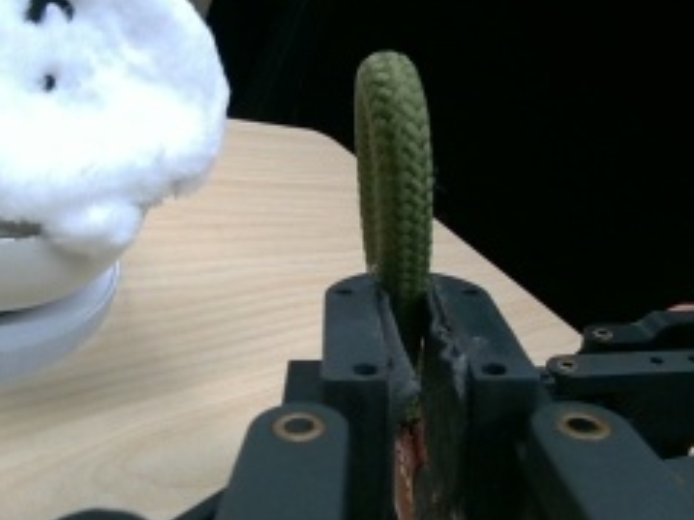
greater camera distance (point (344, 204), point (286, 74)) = Point (286, 74)
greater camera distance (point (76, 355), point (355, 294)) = Point (76, 355)
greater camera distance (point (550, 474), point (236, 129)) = Point (236, 129)
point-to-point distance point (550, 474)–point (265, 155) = 58.1 cm
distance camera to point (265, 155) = 62.2 cm
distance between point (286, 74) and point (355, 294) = 147.8 cm
